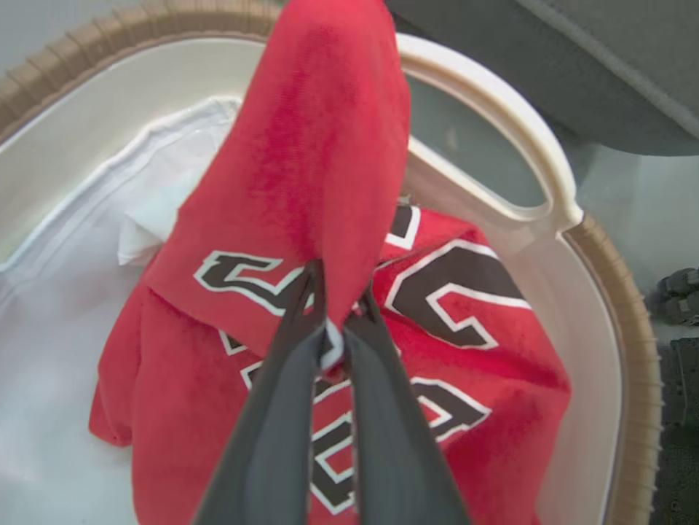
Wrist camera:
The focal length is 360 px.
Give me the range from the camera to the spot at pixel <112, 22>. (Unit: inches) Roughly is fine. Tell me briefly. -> Roughly 4 in.
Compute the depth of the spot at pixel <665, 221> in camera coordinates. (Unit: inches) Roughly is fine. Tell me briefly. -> Close to 15 in.
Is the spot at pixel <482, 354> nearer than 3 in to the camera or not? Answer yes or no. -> No
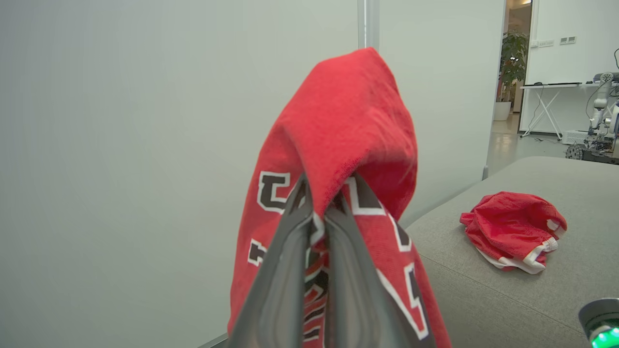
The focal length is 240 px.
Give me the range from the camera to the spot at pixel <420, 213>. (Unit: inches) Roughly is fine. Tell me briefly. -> Roughly 40 in.
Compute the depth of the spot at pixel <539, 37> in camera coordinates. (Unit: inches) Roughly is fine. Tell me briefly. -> Close to 113 in.
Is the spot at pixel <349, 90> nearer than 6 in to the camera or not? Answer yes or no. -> Yes
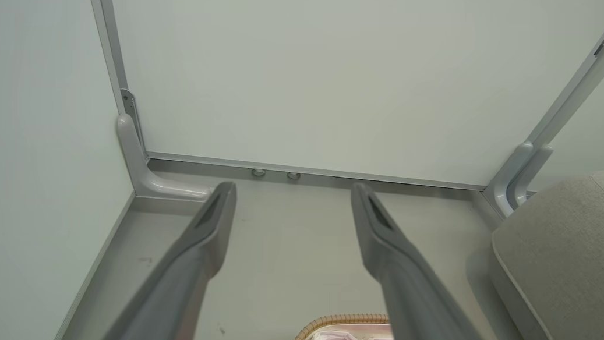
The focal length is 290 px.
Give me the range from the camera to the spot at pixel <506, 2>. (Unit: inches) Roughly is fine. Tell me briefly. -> Roughly 21 in.
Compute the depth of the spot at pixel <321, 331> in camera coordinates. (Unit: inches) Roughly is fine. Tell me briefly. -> Close to 15 in.
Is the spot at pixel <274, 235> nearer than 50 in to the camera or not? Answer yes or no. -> Yes
